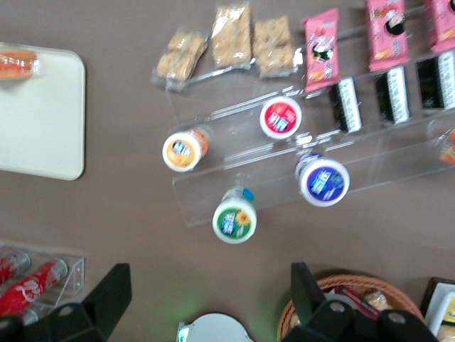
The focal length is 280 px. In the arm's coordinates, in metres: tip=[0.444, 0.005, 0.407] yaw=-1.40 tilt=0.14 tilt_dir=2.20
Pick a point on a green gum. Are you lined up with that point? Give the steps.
Green gum: at (234, 219)
Going straight down, the gripper lands at: (252, 159)
Gap right in the picture ≈ -0.009 m
Gap up in the picture ≈ -0.042 m
Picture right, in the arm's axes = (cos(yaw), sin(yaw)) = (cos(-1.40), sin(-1.40)) = (0.170, -0.985)
Picture up, in the arm's axes = (-sin(yaw), cos(yaw)) = (0.985, 0.170)
Move = gap right · picture right + gap up · picture up = -0.009 · (0.170, -0.985) + (-0.042) · (0.985, 0.170) = (-0.043, 0.002) m
Target = tip + move = (0.444, 0.005) + (-0.043, 0.002) = (0.401, 0.007) m
Distance to move = √((-0.043)² + 0.002²) = 0.043 m
Lined up (within 0.02 m)? 0.043 ≥ 0.02, so no
